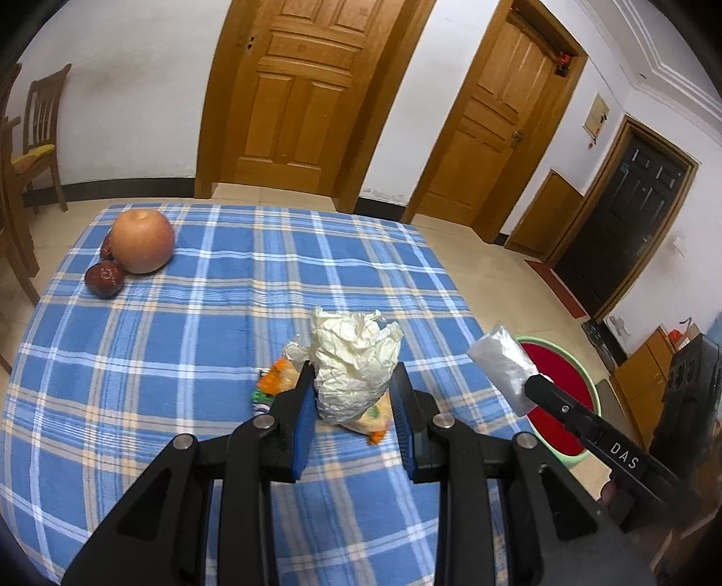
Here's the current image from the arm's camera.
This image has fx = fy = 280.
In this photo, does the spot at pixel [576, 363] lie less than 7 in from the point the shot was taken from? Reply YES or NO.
NO

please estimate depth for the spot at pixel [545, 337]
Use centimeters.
The camera is 144.7 cm from the spot at pixel [545, 337].

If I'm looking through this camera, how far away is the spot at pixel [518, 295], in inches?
Somewhere near 66.7 in.

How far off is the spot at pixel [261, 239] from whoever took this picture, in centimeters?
That's 32.8 cm.

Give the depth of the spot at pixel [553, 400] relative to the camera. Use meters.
0.136 m from the camera.

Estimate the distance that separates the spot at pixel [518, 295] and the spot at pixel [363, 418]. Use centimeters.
That's roughly 187.6 cm.

